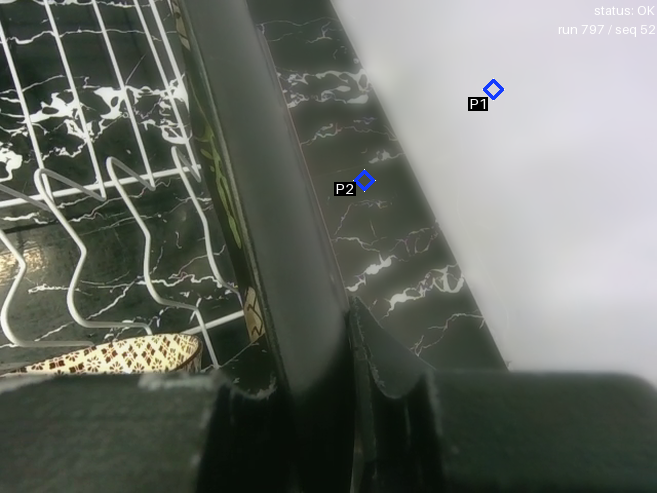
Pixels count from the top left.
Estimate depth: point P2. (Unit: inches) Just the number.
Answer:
14.7
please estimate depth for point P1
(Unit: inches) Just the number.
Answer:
11.8
